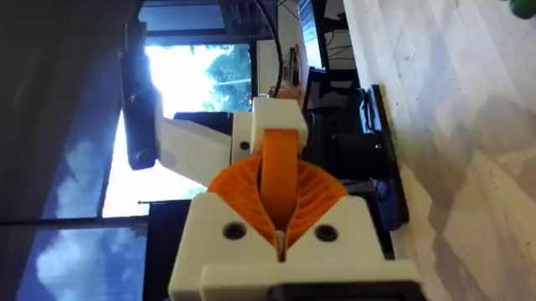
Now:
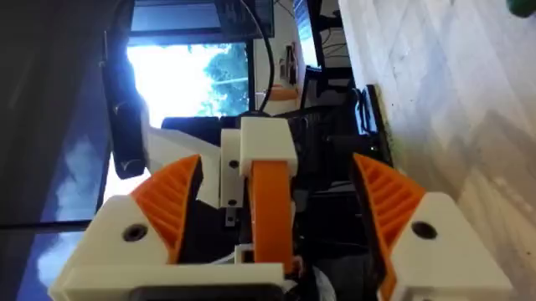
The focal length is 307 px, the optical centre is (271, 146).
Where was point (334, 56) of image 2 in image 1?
[338, 58]
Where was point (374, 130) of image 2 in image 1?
[379, 128]
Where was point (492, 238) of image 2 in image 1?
[494, 231]
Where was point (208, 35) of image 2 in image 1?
[211, 36]
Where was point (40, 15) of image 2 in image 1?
[45, 14]
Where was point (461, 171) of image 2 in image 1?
[464, 167]
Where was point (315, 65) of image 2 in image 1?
[319, 66]
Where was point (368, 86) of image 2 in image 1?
[373, 86]
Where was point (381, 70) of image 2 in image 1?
[386, 70]
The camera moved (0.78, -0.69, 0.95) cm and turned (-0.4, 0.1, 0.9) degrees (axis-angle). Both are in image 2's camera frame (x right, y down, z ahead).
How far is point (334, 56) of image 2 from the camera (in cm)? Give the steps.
In image 1: (338, 58)
Lens distortion: small
Without the rotation = (338, 58) rotated by (0.4, -0.1, -0.9) degrees = (336, 55)
Disparity in x = 336 - 334 = 2 px, too small to triangulate
Depth by eye: about 270.9 cm
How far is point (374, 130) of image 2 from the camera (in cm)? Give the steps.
In image 1: (379, 128)
Lens distortion: small
Without the rotation = (379, 128) rotated by (0.4, -0.1, -0.9) degrees = (378, 124)
Disparity in y = 124 - 130 = -6 px, too small to triangulate
Depth by eye: about 40.7 cm
